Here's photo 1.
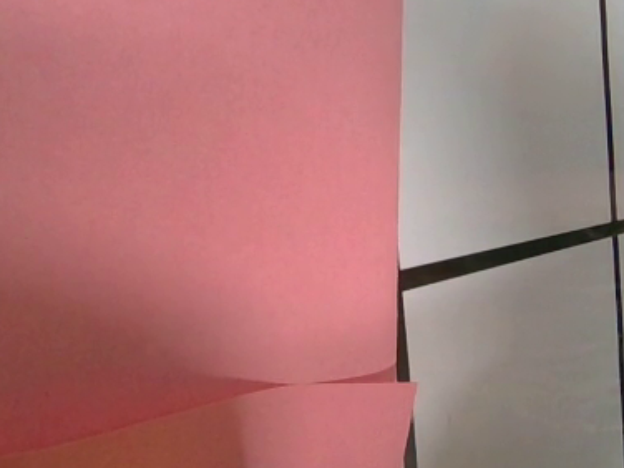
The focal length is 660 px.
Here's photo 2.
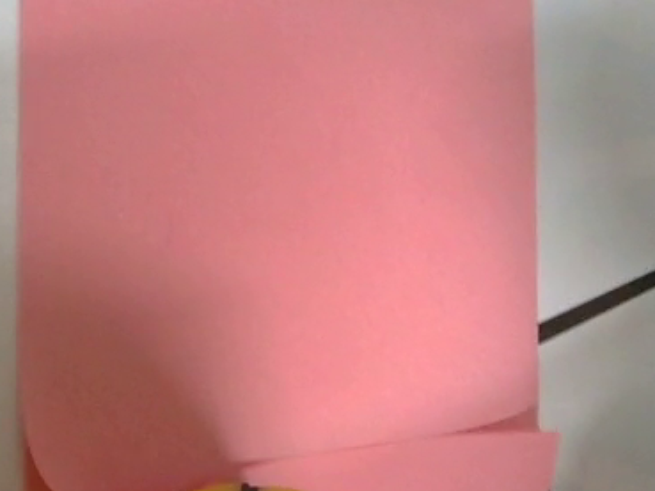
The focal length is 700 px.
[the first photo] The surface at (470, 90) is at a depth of 14.2cm.
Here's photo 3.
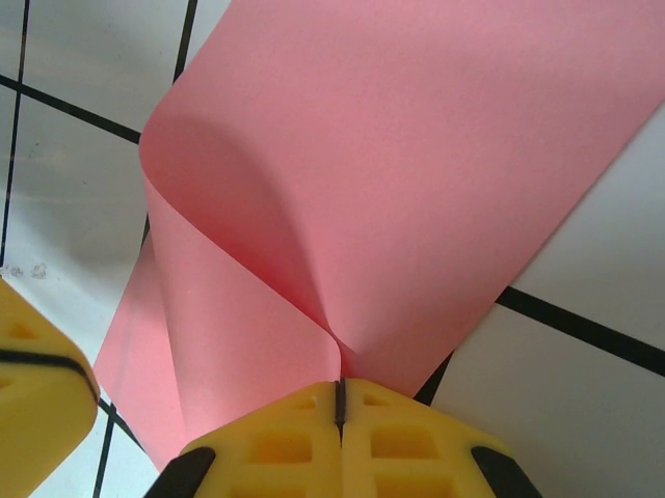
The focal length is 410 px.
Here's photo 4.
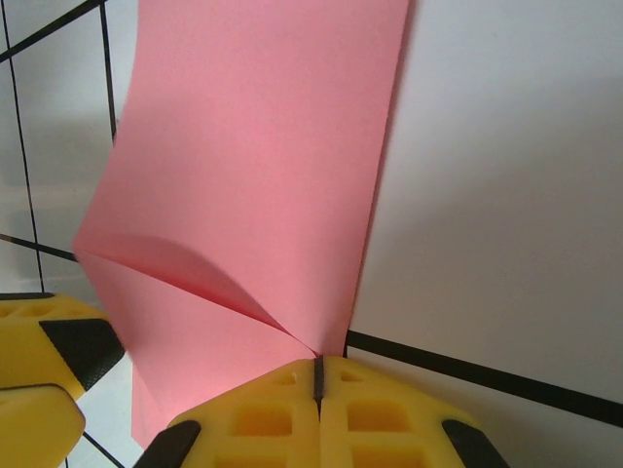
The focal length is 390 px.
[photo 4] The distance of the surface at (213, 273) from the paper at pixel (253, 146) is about 4.1cm.
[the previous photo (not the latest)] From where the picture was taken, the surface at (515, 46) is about 7.5cm away.
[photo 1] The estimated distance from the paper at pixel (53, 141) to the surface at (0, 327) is 2.3cm.
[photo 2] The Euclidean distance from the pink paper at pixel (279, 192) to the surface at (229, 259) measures 1.3cm.
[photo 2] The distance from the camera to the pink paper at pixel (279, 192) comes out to 10.4cm.
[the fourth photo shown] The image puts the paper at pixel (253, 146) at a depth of 10.0cm.
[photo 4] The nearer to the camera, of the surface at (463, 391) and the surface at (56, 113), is the surface at (463, 391).
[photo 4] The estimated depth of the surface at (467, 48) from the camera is 6.6cm.
